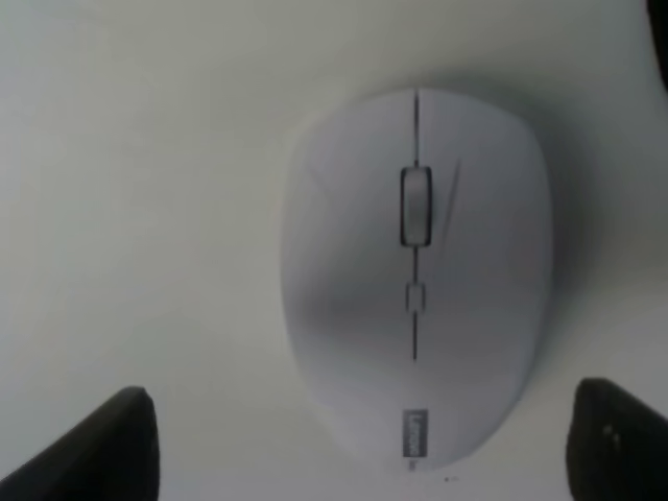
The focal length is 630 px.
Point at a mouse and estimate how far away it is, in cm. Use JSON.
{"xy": [415, 230], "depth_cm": 13.5}
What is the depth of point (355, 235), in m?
0.137
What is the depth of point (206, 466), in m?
0.200
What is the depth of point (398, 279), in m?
0.137
